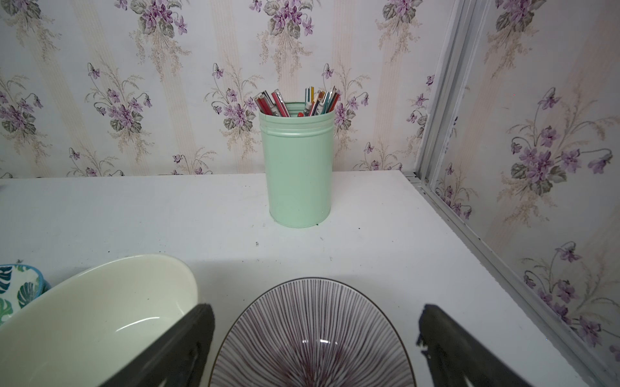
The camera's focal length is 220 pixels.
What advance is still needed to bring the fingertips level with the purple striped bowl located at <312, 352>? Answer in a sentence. In the pointing direction, the distance still to close between the jaws and the purple striped bowl located at <312, 352> is 36 millimeters.
